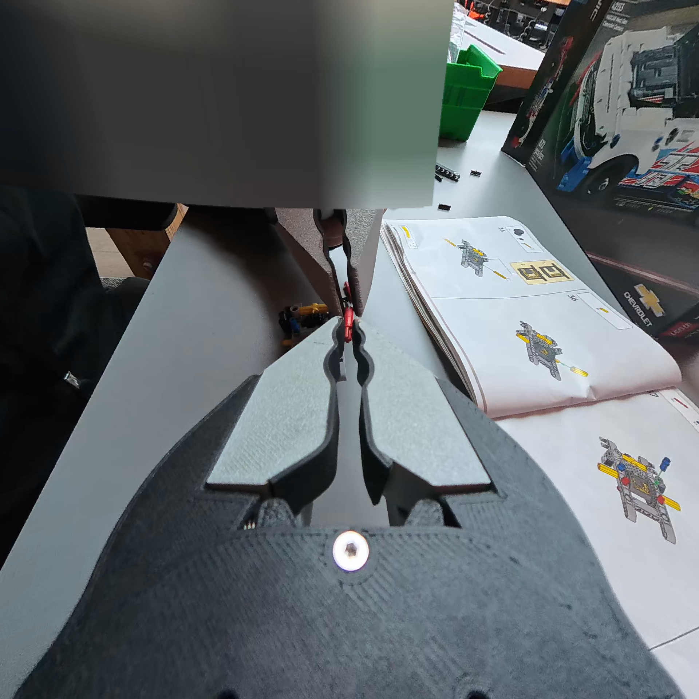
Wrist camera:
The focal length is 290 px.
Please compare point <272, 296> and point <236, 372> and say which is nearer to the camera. point <236, 372>
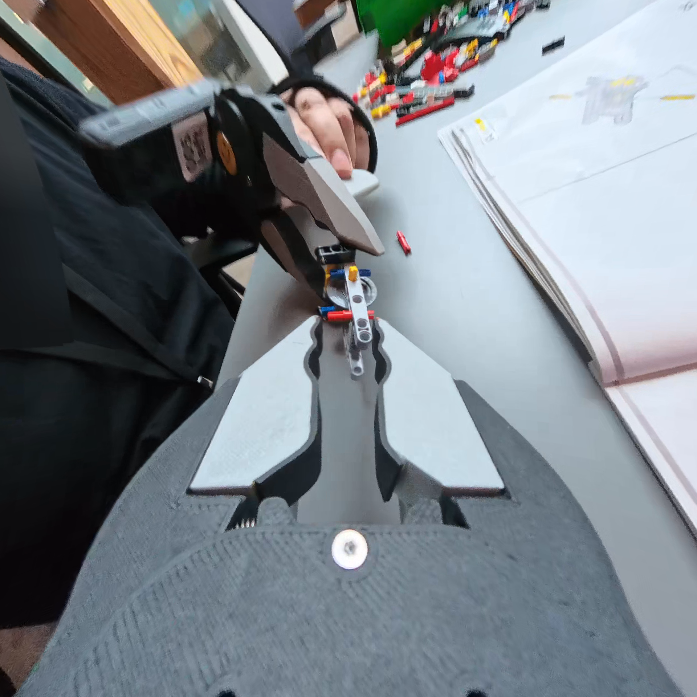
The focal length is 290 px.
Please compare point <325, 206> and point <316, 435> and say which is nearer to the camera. point <316, 435>
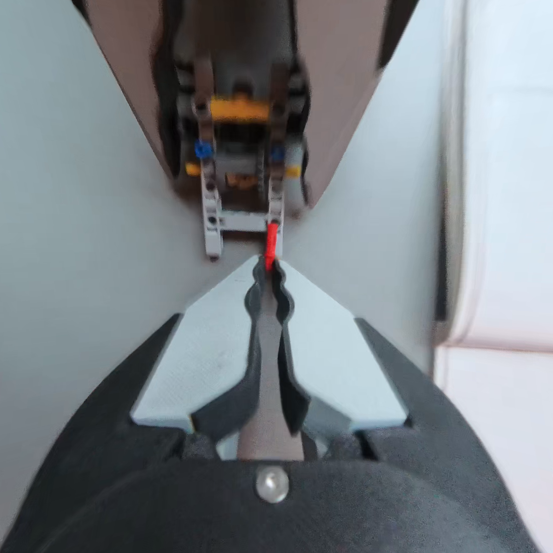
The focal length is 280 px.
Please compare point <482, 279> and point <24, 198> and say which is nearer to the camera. point <482, 279>
